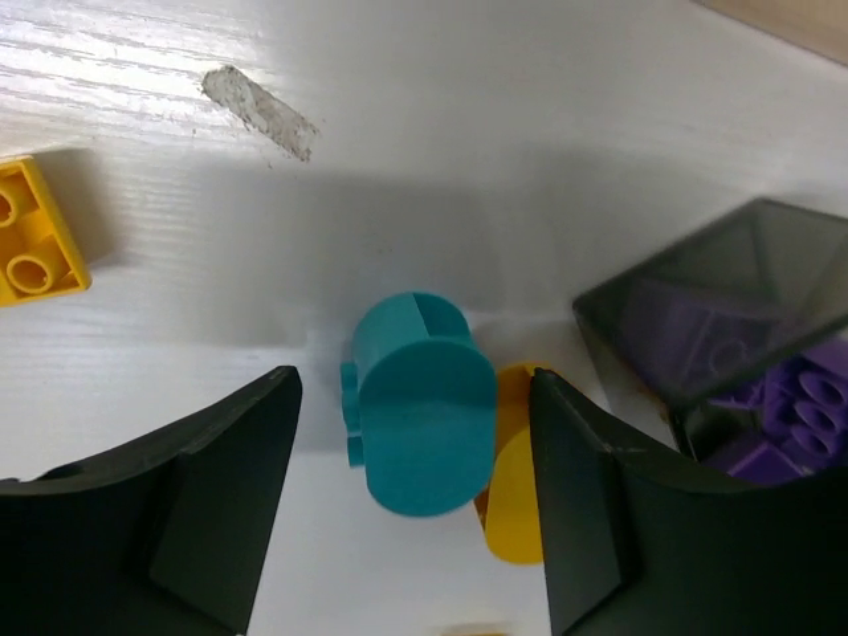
<question>Please find the distance between the yellow lego at <43, 265> and the gripper's fingertips. Use cm. Number only.</question>
<answer>9.2</answer>
